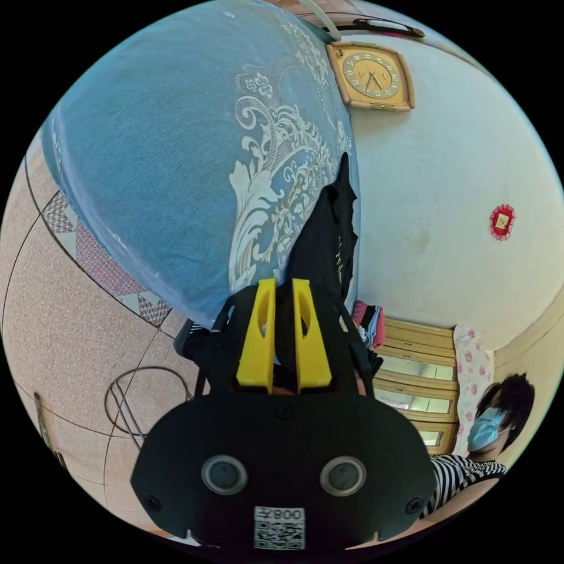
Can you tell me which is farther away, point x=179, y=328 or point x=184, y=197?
point x=179, y=328
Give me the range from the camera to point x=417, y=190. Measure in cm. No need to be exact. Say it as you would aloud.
sixty-six centimetres
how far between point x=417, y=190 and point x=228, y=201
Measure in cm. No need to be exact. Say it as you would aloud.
one hundred nine centimetres
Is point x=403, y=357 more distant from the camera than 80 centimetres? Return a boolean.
true
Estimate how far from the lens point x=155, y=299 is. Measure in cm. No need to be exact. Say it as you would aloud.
fifty-one centimetres
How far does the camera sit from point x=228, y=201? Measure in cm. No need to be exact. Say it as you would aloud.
twelve centimetres
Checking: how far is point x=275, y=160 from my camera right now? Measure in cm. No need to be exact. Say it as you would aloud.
sixteen centimetres
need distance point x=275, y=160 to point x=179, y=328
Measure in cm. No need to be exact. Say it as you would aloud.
seventy-one centimetres
